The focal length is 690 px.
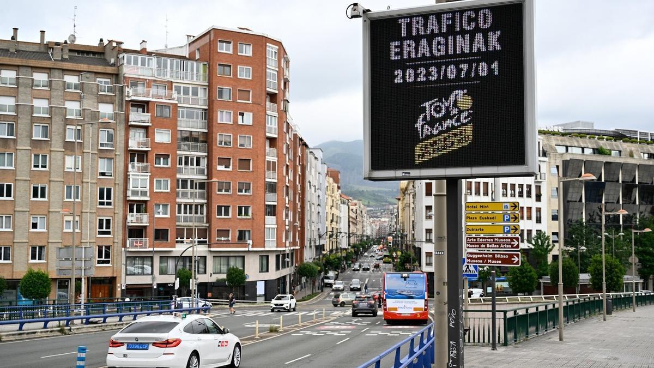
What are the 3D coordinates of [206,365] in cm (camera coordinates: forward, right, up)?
(1762, -307, -464)

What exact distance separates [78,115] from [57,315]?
32533mm

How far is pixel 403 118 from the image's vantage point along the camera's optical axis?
33.4 ft

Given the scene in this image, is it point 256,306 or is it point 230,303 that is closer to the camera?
point 230,303

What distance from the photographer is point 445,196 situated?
11.6m

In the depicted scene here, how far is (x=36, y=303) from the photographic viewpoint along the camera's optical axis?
5509 centimetres

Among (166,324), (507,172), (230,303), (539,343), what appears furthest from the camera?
(230,303)

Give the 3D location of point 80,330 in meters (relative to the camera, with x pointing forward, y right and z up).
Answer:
(34.53, -12.35, -7.34)

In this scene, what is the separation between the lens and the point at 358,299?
48.6 metres

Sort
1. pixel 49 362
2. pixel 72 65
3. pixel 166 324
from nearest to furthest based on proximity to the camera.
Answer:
pixel 166 324
pixel 49 362
pixel 72 65

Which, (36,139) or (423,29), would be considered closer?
(423,29)

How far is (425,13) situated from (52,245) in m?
60.8

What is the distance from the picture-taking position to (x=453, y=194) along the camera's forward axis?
1022cm

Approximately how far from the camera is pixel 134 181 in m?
68.6

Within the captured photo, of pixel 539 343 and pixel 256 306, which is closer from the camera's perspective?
pixel 539 343

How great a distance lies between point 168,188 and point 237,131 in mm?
9486

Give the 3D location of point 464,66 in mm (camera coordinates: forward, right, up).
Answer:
(9898, 1968, 1682)

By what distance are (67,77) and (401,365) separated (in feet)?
207

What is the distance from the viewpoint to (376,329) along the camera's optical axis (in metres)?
35.9

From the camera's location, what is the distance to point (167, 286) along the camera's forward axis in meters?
70.4

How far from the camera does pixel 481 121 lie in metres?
9.78

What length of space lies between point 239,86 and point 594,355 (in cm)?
5708

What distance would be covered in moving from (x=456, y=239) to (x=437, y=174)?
1.01 metres
